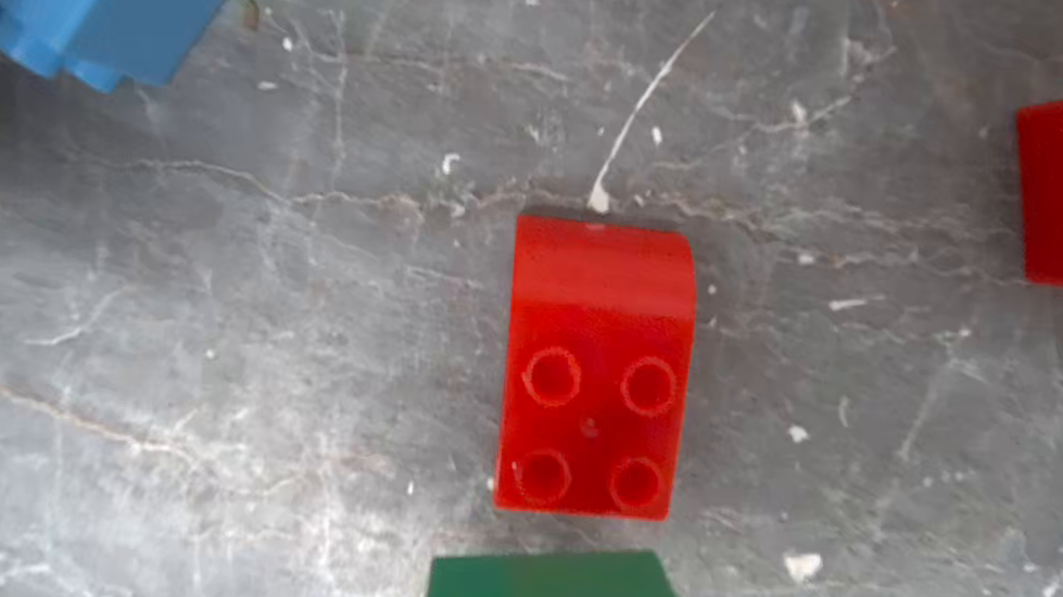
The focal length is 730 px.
The red block at x=606, y=281 is not as close as the blue studded plastic brick at x=106, y=5 to which side edge of the photo, left or right?
(A) right
(B) left
Answer: B
From the camera's view, does putting your hand on the right side of the red block at x=606, y=281 and pushing move the red block at x=606, y=281 toward the blue studded plastic brick at x=106, y=5?
(A) yes
(B) no
Answer: A
